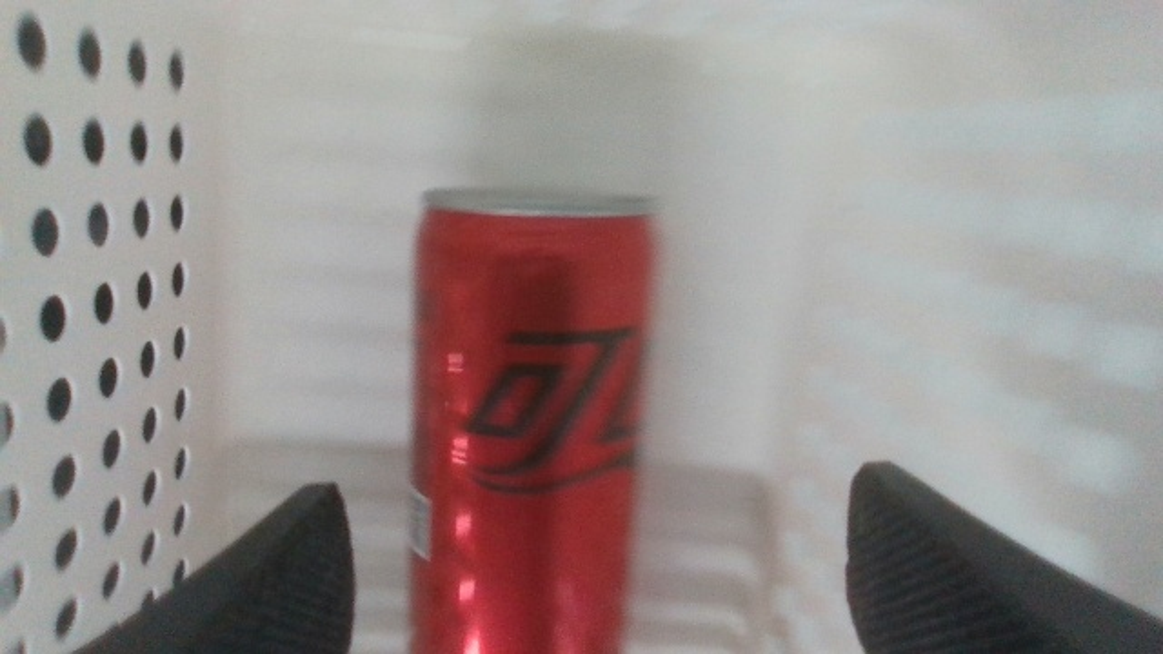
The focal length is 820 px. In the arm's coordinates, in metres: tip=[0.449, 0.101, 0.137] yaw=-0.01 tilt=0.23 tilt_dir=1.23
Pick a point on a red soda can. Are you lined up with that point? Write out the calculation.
Red soda can: pixel (529, 436)
Going straight down, the gripper lands at: (579, 426)
Error right in the image ≈ -0.012 m
Error up in the image ≈ -0.002 m
Image right, in the arm's axes = (cos(yaw), sin(yaw)) = (cos(-0.01), sin(-0.01)) = (1.000, -0.010)
Image up, in the arm's axes = (-sin(yaw), cos(yaw)) = (0.010, 1.000)
Move = error right · image right + error up · image up = -0.012 · (1.000, -0.010) + (-0.002) · (0.010, 1.000) = (-0.012, -0.002) m
Goal = tip + move = (0.449, 0.101) + (-0.012, -0.002) = (0.437, 0.099) m
Length of the move = √((-0.012)² + (-0.002)²) = 0.012 m
Lined up (within 0.02 m)? 0.012 < 0.02, so yes
